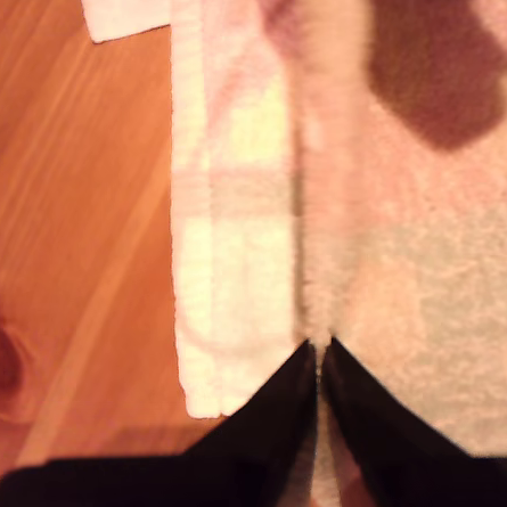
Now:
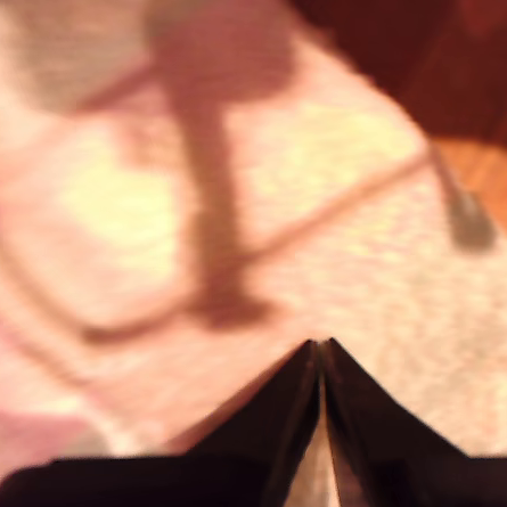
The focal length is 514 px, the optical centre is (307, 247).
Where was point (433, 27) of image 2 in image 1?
out of view
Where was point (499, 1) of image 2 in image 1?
out of view
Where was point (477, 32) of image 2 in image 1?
out of view
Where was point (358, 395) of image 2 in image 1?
on the gripper
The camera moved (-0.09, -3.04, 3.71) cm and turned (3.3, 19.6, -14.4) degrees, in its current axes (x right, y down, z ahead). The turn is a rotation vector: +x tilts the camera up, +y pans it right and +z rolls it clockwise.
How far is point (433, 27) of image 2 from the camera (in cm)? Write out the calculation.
Same point in image 1: out of view, so can't triangulate
Estimated depth ≈ 17.8 cm
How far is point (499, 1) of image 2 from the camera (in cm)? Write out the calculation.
Same point in image 1: out of view, so can't triangulate
Estimated depth ≈ 18.9 cm
